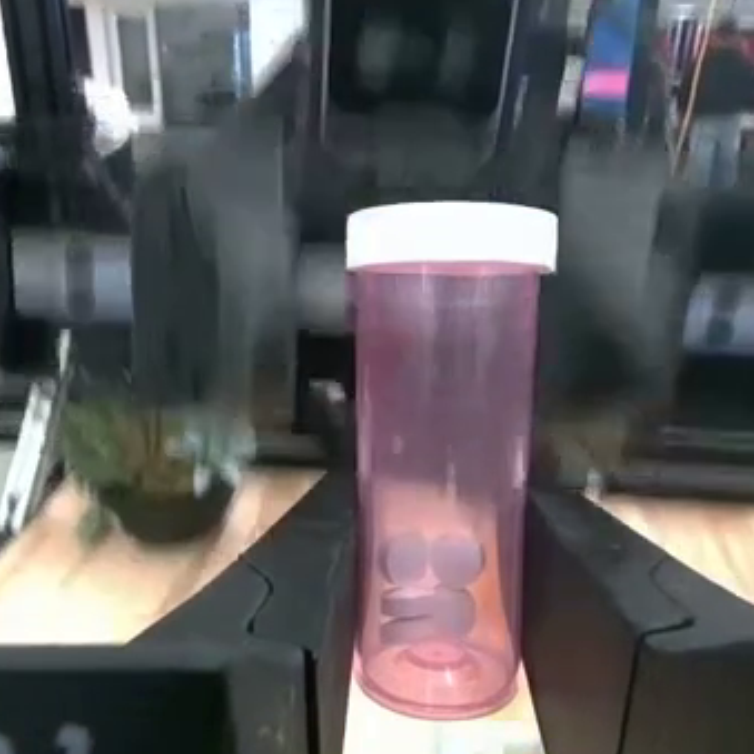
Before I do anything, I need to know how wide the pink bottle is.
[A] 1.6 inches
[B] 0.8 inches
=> [B]
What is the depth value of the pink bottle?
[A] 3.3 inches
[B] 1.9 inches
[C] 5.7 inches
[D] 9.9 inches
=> [A]
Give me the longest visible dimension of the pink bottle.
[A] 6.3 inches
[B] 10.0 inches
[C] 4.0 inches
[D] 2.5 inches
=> [D]
